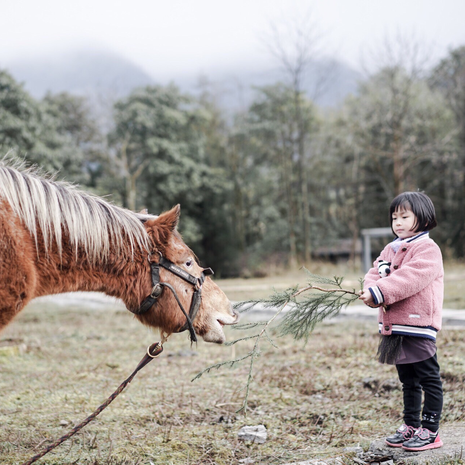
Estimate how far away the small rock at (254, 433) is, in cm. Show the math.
Edges: (237, 434), (266, 434)
Actual size ≈ 20.4 cm
Apparent size = 266 − 237 = 29 px
Focal length ≈ 460 px
Distance = focal length × actual size / apparent size = 460 × 20.4 / 29 = 323.6 cm
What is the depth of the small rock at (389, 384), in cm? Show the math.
Edges: (379, 387), (400, 383)
Actual size ≈ 20.1 cm
Apparent size = √((400 − 379)² + (387 − 383)²) = 21 px
Distance = focal length × actual size / apparent size = 460 × 20.1 / 21 = 440.3 cm
